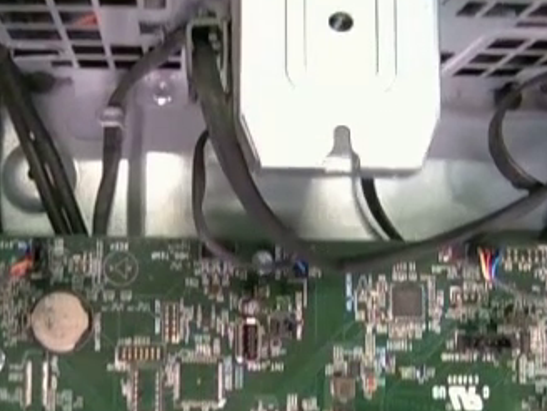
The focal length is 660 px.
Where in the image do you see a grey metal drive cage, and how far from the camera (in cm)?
[341, 45], 16.5 cm

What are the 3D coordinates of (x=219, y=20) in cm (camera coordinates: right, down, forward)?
(-1.5, -5.0, 18.4)

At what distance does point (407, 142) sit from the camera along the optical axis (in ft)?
0.540

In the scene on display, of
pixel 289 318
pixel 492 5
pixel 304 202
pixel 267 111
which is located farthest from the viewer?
pixel 304 202

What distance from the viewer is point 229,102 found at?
0.173 metres

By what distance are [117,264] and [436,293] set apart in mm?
114

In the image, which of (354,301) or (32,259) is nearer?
(32,259)

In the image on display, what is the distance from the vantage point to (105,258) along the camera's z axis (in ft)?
0.753

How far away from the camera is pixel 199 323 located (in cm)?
23.1

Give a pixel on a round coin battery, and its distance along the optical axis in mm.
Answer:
[60,323], 217 mm

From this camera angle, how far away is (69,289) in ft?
0.724

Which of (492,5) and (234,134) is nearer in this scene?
(234,134)

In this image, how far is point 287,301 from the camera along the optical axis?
23.7 cm

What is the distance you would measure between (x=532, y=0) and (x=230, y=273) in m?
0.124

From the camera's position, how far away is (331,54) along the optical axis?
6.48 inches

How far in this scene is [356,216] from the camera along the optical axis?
259 millimetres

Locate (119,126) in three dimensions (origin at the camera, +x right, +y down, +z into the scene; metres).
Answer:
(-0.059, -0.030, 0.249)

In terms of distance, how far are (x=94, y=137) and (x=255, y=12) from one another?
110 mm

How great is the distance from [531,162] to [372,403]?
0.113m
